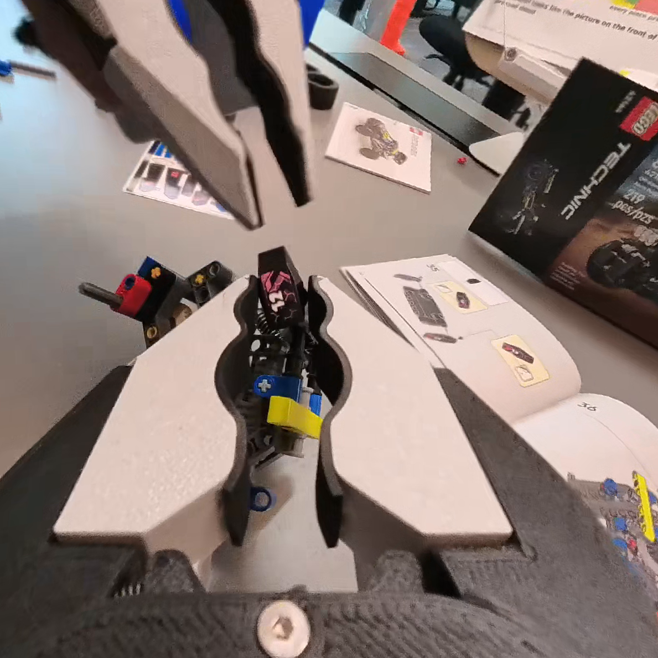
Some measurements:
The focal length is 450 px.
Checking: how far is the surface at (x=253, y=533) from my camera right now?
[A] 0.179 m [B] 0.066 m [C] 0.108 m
A
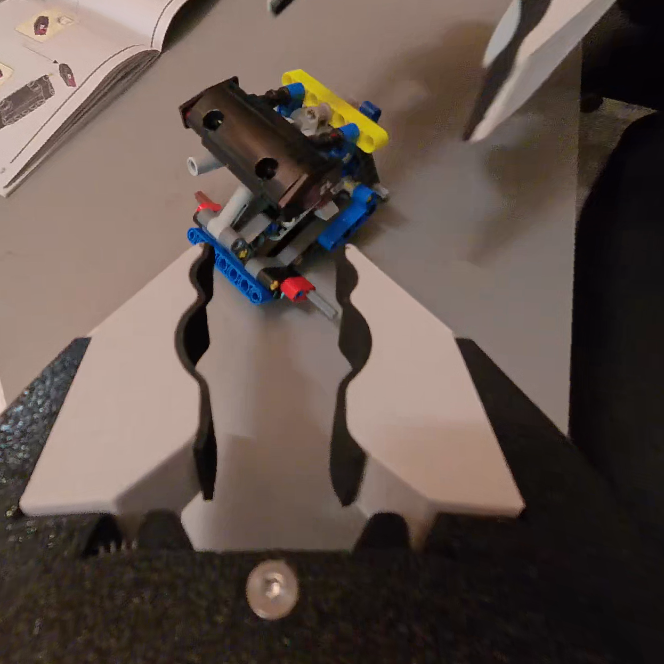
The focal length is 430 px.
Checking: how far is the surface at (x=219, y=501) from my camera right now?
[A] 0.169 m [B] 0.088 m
A
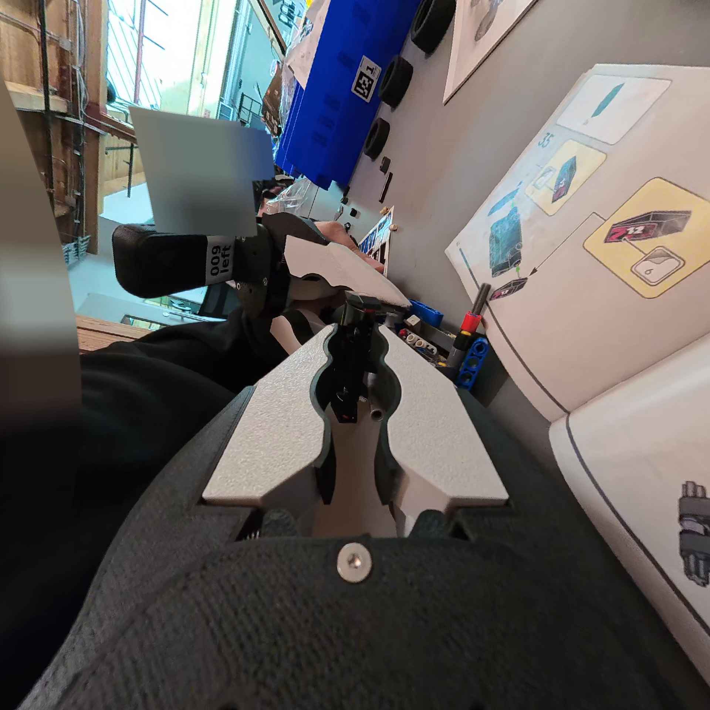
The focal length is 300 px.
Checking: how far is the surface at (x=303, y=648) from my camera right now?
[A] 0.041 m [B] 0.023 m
A
